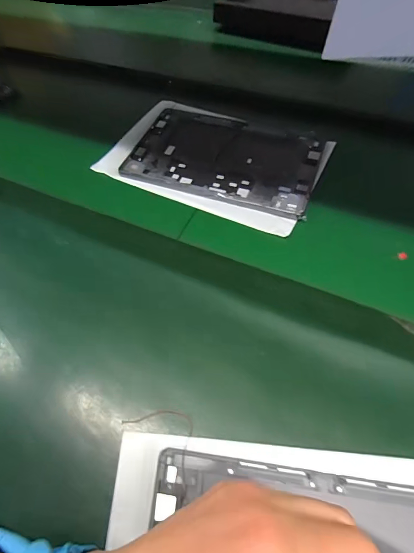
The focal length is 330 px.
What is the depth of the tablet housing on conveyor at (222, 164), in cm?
47.4
